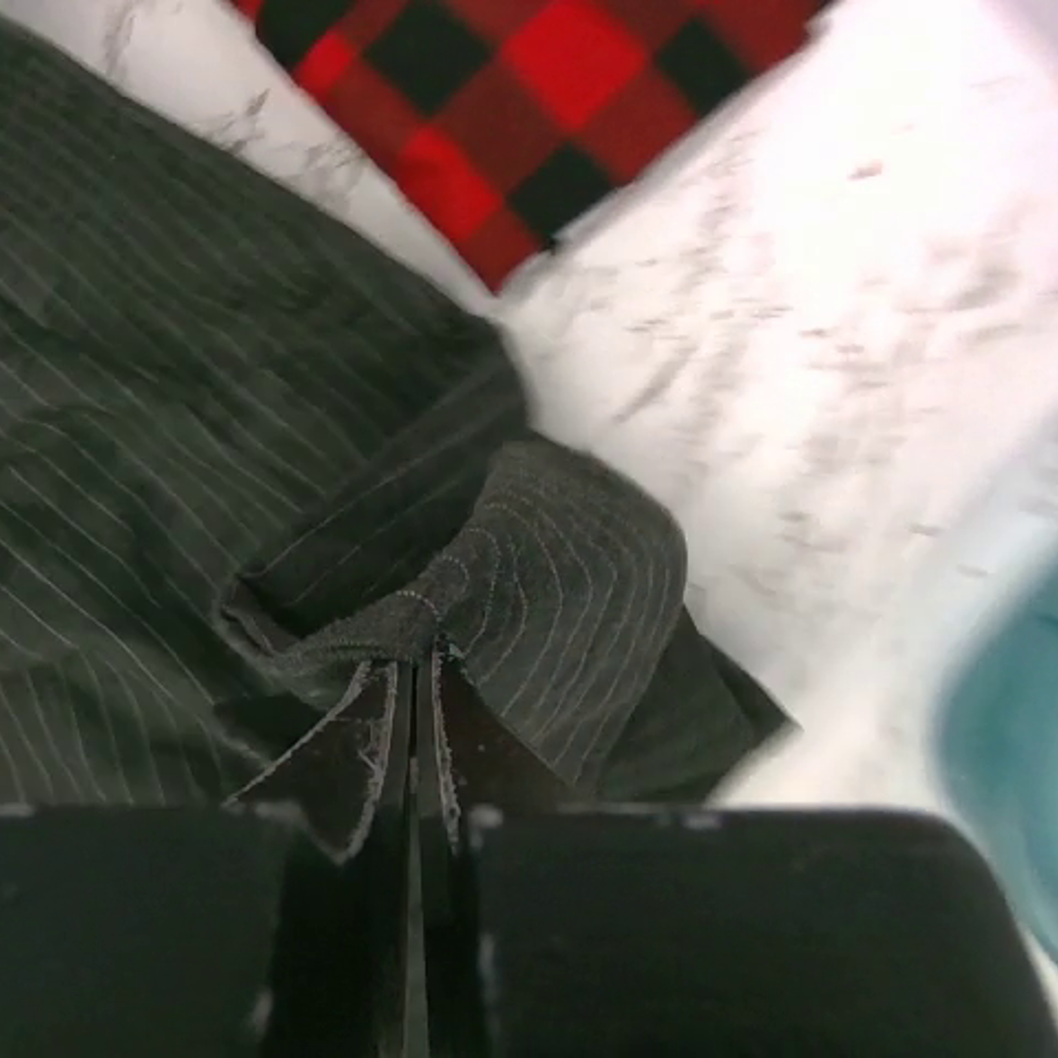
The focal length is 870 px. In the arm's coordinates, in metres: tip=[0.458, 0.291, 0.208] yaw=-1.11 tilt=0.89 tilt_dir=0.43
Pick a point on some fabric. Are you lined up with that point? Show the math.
Fabric: pixel (508, 111)
Spot straight below the gripper: (399, 597)
Error right in the image ~ 0.039 m
Error up in the image ~ 0.178 m
Image right, in the arm's axes = (cos(yaw), sin(yaw)) = (cos(-1.11), sin(-1.11)) = (0.445, -0.896)
Image up, in the arm's axes = (-sin(yaw), cos(yaw)) = (0.896, 0.445)
Move = error right * image right + error up * image up = 0.039 * (0.445, -0.896) + 0.178 * (0.896, 0.445) = (0.177, 0.044) m
New position = tip + move = (0.458, 0.291) + (0.177, 0.044) = (0.635, 0.335) m
Distance to move = sqrt(0.177**2 + 0.044**2) = 0.182 m
Lined up (within 0.02 m)? 0.182 >= 0.02, so no
